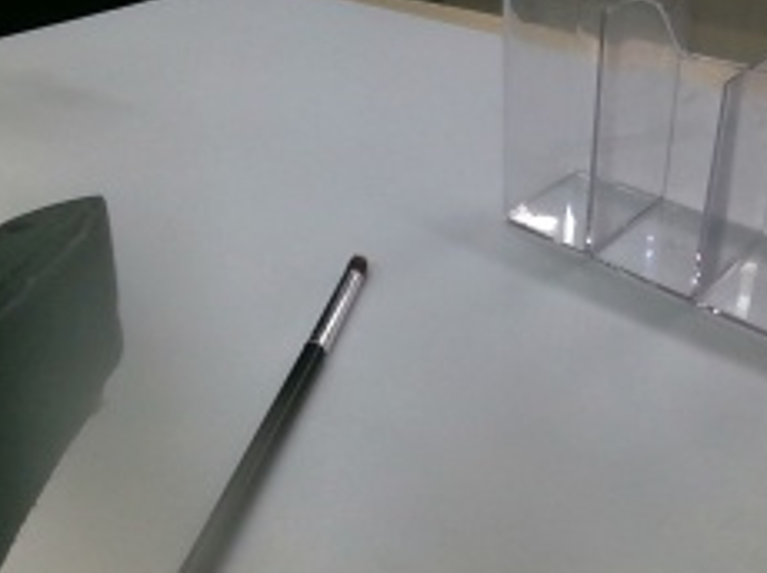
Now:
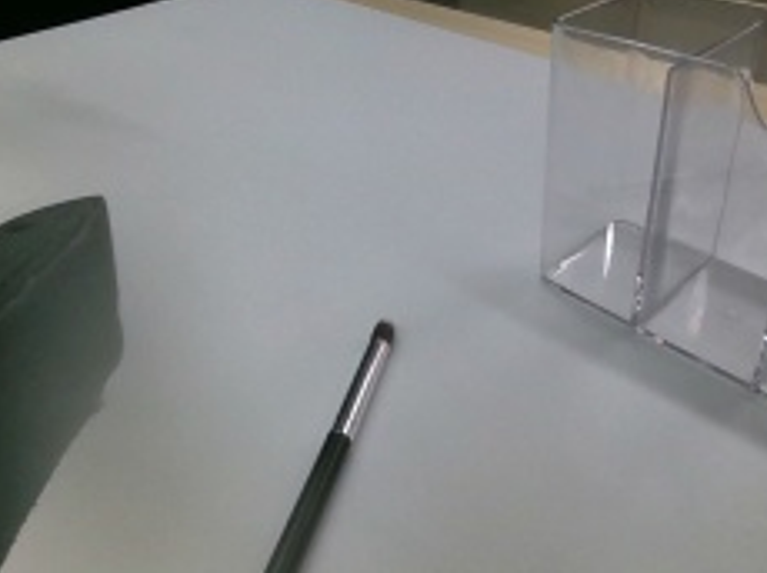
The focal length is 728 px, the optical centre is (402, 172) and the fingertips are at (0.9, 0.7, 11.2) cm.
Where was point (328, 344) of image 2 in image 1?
[305, 280]
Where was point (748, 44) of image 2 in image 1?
out of view
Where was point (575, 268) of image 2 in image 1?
[535, 210]
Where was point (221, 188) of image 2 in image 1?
[209, 155]
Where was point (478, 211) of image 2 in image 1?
[448, 169]
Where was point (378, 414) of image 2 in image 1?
[351, 333]
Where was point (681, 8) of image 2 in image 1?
out of view
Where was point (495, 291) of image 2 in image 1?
[461, 233]
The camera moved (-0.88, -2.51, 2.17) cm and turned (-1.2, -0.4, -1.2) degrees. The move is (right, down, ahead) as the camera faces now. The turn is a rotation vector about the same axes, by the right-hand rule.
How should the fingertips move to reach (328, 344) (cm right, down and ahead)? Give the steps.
In image 1: (305, 280)
Lens distortion: small
Corrected for the turn = (305, 280) rotated by (1.2, 0.4, 1.2) degrees = (308, 262)
Disparity in y = 262 - 344 = -82 px
Pixels from centre = 262 - 172 = 90 px
Depth = (focal length * move down - pixels from centre * move ahead) / disparity = (728 * (-2.51) - 90 * 2.17) / (-82) = (-1827.28 - 195.3) / (-82) = -2022.58 / (-82) = 24.7 cm
Right of the camera = (x - centre x) * depth / focal length = (328 - 402) * 24.7 / 728 = -2.5 cm
Down from the camera = (y - centre y) * depth / focal length = (344 - 172) * 24.7 / 728 = 5.8 cm
From the fingertips = (right, down, depth) - fingertips = (-2.5, 5.8, 24.7) - (0.9, 0.7, 11.2) = (-3.4, 5.1, 13.5) cm
If I closed now, would that point be between the fingertips? no
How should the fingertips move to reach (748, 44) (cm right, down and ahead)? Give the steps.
In image 1: out of view, so can't triangulate
Depth: about 23.0 cm
Right of the camera = (x - centre x) * depth / focal length = (748 - 402) * 23.0 / 728 = 10.9 cm
Down from the camera = (y - centre y) * depth / focal length = (44 - 172) * 23.0 / 728 = -4.0 cm
From the fingertips = (right, down, depth) - fingertips = (10.9, -4.0, 23.0) - (0.9, 0.7, 11.2) = (10.0, -4.7, 11.8) cm
If I closed now, would that point be between the fingertips? no
